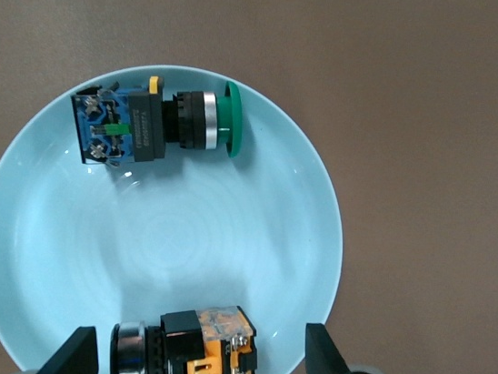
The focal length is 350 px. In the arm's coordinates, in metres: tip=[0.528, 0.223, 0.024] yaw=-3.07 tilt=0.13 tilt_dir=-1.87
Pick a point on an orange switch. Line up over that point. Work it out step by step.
Orange switch: at (182, 351)
Where the gripper would land: (203, 327)
Offset right in the picture ~ -0.011 m
Offset up in the picture ~ -0.008 m
Picture right, in the arm's axes = (cos(yaw), sin(yaw)) = (cos(-3.07), sin(-3.07)) = (-0.997, -0.072)
Picture up, in the arm's axes = (-sin(yaw), cos(yaw)) = (0.072, -0.997)
Move = offset right * picture right + offset up * picture up = -0.011 * (-0.997, -0.072) + (-0.008) * (0.072, -0.997) = (0.010, 0.009) m
Goal = tip + move = (0.528, 0.223) + (0.010, 0.009) = (0.538, 0.232) m
Length of the move = sqrt(0.010**2 + 0.009**2) = 0.013 m
Lined up before moving (within 0.02 m)? 0.013 < 0.02, so yes
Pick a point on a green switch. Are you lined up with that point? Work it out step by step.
Green switch: at (154, 123)
Where the gripper would land: (203, 327)
Offset right in the picture ~ -0.022 m
Offset up in the picture ~ 0.099 m
Picture right, in the arm's axes = (cos(yaw), sin(yaw)) = (cos(-3.07), sin(-3.07)) = (-0.997, -0.072)
Picture up, in the arm's axes = (-sin(yaw), cos(yaw)) = (0.072, -0.997)
Move = offset right * picture right + offset up * picture up = -0.022 * (-0.997, -0.072) + 0.099 * (0.072, -0.997) = (0.029, -0.097) m
Goal = tip + move = (0.528, 0.223) + (0.029, -0.097) = (0.557, 0.126) m
Length of the move = sqrt(0.029**2 + (-0.097)**2) = 0.101 m
Lined up (within 0.02 m)? 0.101 >= 0.02, so no
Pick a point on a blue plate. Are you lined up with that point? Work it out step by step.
Blue plate: at (42, 158)
Where the gripper would land: (203, 327)
Offset right in the picture ~ -0.086 m
Offset up in the picture ~ 0.086 m
Picture right, in the arm's axes = (cos(yaw), sin(yaw)) = (cos(-3.07), sin(-3.07)) = (-0.997, -0.072)
Picture up, in the arm's axes = (-sin(yaw), cos(yaw)) = (0.072, -0.997)
Move = offset right * picture right + offset up * picture up = -0.086 * (-0.997, -0.072) + 0.086 * (0.072, -0.997) = (0.092, -0.080) m
Goal = tip + move = (0.528, 0.223) + (0.092, -0.080) = (0.620, 0.143) m
Length of the move = sqrt(0.092**2 + (-0.080)**2) = 0.122 m
Lined up (within 0.02 m)? 0.122 >= 0.02, so no
